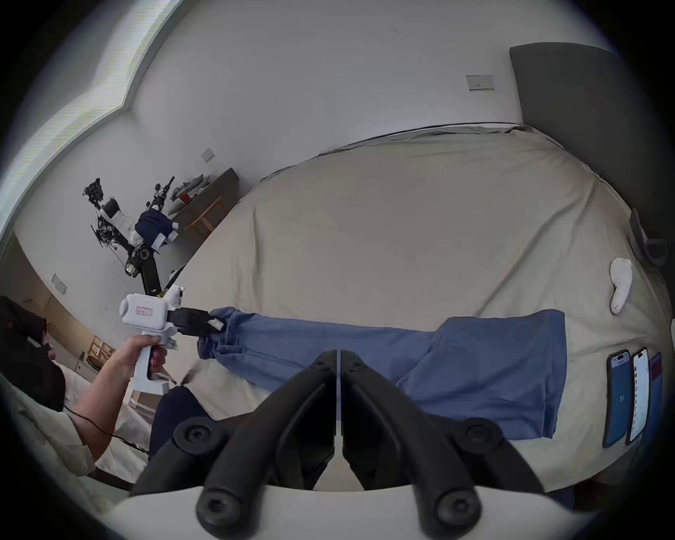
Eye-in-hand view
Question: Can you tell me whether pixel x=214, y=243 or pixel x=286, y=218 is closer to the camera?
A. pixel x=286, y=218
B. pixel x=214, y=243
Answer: A. pixel x=286, y=218

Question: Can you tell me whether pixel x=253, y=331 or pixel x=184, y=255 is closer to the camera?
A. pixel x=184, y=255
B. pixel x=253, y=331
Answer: B. pixel x=253, y=331

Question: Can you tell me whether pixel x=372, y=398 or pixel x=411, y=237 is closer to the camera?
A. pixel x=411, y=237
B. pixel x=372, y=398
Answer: B. pixel x=372, y=398

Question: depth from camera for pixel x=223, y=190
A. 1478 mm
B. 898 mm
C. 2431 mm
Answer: A. 1478 mm

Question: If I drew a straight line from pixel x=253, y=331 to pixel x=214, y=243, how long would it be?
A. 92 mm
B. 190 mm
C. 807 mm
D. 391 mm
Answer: C. 807 mm

